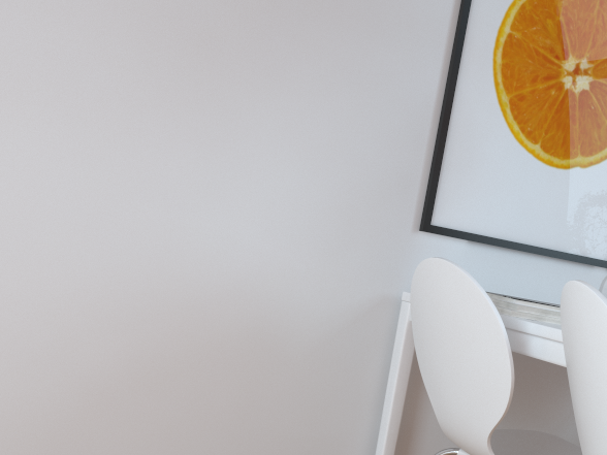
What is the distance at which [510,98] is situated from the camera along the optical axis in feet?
8.12

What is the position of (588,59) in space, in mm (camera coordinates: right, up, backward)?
(802, 473, -2579)

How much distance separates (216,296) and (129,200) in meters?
0.31

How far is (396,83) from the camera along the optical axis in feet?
7.68

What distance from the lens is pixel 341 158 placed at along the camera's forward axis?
7.51ft

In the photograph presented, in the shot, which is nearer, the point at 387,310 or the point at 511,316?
the point at 511,316

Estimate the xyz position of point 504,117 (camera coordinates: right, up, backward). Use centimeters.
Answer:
(54, 30, -247)

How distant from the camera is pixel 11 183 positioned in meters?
1.97

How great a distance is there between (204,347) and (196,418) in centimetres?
17

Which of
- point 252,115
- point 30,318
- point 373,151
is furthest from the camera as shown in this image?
point 373,151

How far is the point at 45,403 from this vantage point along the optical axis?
2.03 m

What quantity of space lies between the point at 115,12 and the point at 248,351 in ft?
2.79

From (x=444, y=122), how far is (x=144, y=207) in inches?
32.4

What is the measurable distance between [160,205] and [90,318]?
0.98 ft

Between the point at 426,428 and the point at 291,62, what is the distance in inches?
40.5

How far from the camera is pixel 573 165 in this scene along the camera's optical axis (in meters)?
2.58

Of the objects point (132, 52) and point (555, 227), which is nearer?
point (132, 52)

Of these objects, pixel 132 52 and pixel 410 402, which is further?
pixel 410 402

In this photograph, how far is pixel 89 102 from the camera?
202cm

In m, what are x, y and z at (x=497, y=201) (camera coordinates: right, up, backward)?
(0.52, 0.07, -2.48)

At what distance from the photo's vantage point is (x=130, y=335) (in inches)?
82.5

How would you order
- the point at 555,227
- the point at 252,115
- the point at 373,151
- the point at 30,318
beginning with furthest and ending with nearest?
the point at 555,227 > the point at 373,151 > the point at 252,115 > the point at 30,318

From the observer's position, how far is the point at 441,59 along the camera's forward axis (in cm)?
239
